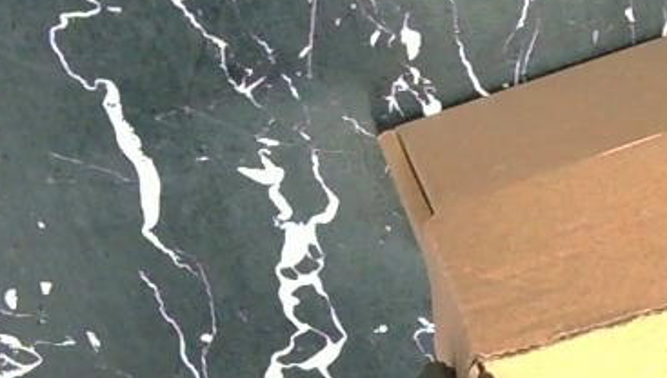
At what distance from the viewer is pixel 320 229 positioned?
0.879ft

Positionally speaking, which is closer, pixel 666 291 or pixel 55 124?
pixel 666 291

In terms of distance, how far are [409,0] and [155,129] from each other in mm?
87

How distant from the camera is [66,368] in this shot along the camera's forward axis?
286 mm

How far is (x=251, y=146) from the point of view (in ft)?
0.846

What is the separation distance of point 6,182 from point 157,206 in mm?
44

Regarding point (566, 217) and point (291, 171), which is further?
point (291, 171)

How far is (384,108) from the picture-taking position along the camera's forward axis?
0.253 metres

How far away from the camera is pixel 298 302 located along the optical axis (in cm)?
27.8

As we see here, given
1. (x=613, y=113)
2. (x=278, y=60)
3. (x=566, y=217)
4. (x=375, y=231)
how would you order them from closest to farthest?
(x=566, y=217)
(x=613, y=113)
(x=278, y=60)
(x=375, y=231)

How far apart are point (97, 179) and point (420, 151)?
0.367ft

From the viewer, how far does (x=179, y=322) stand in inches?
11.04

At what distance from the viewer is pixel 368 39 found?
0.246 meters

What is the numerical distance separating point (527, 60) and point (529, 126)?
0.063 meters

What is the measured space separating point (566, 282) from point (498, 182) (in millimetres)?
39

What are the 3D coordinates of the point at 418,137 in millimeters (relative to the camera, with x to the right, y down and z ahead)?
(24, -14, 217)

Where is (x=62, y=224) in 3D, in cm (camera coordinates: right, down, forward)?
(-8.4, 1.2, 26.7)

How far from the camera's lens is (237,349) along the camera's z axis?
0.285 m

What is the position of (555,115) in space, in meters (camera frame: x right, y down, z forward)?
(0.056, -0.019, 0.194)

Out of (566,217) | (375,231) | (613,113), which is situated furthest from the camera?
(375,231)

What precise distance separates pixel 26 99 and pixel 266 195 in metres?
0.074

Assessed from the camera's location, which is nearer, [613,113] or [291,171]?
[613,113]

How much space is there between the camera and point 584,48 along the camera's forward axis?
0.246 m
